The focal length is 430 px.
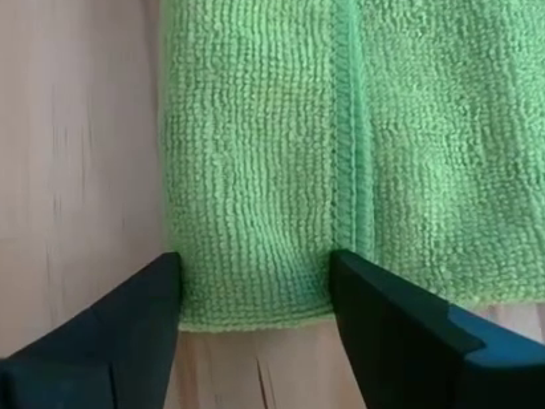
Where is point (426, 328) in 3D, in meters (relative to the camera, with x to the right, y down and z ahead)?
(0.023, 0.019, 0.070)

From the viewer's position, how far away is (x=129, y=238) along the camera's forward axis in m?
0.113

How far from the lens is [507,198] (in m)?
0.119

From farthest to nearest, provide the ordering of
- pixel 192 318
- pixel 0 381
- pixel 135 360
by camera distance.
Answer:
pixel 192 318 > pixel 135 360 > pixel 0 381

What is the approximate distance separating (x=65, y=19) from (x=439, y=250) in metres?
0.123

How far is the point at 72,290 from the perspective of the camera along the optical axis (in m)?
0.111

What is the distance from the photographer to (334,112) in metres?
0.114

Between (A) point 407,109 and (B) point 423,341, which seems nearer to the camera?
(B) point 423,341

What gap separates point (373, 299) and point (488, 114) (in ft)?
0.221

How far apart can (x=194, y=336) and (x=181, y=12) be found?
0.279 ft

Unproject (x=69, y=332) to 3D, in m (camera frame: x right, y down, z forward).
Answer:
(-0.031, 0.020, 0.063)

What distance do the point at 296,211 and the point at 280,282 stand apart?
0.059 ft

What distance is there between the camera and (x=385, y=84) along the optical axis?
0.121m

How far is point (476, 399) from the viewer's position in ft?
0.195

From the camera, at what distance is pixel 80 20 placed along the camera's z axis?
120mm

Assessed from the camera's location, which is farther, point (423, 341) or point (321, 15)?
point (321, 15)

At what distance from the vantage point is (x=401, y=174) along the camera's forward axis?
0.117 meters

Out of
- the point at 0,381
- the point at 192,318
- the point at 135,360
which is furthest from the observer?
the point at 192,318

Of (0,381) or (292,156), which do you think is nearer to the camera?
(0,381)

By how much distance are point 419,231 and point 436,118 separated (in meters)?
0.031

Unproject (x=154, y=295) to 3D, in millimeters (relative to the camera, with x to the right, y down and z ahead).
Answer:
(-22, 17, 78)

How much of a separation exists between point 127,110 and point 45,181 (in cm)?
3.0

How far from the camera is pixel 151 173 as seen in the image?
0.116 metres
